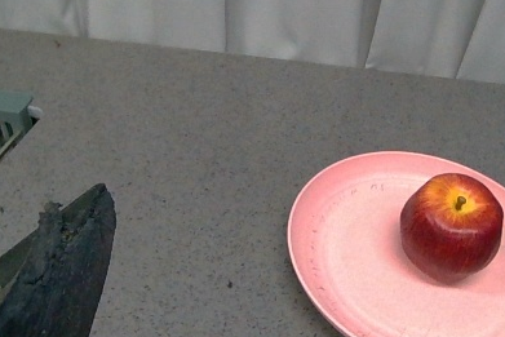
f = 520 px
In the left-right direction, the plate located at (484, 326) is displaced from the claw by 15 centimetres to the right.
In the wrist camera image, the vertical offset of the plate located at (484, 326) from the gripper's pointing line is 27 centimetres down.
